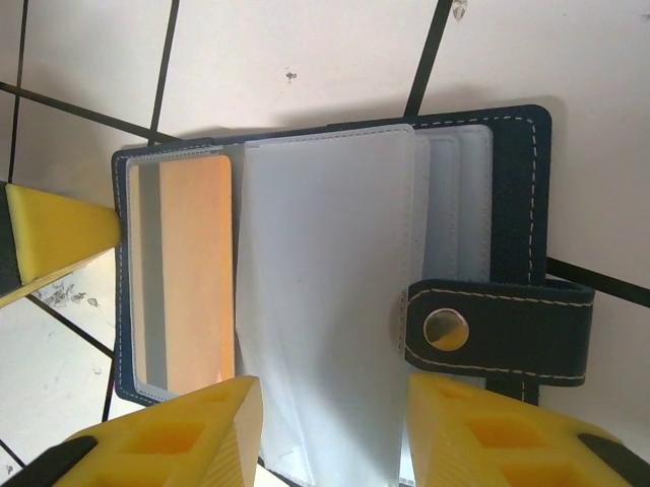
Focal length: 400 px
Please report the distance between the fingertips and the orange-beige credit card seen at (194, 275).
6.9 cm
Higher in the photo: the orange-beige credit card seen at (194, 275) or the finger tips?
the orange-beige credit card seen at (194, 275)
